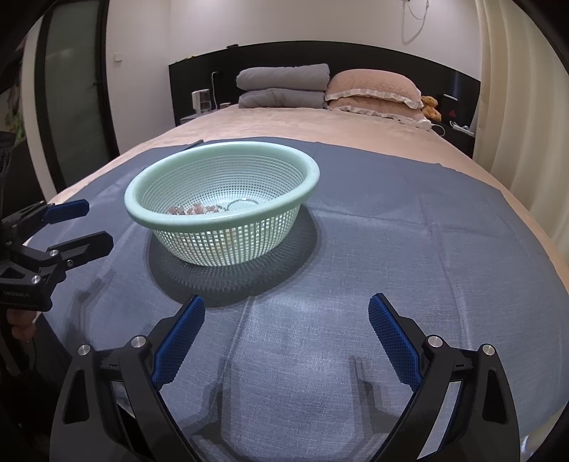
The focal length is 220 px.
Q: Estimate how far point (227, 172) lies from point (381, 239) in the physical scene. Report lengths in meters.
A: 0.219
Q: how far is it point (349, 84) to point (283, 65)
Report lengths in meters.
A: 0.635
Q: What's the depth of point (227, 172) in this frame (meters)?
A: 0.293
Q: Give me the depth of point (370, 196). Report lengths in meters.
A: 0.296
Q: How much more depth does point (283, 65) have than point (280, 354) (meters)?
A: 1.220
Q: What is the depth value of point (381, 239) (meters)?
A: 0.226
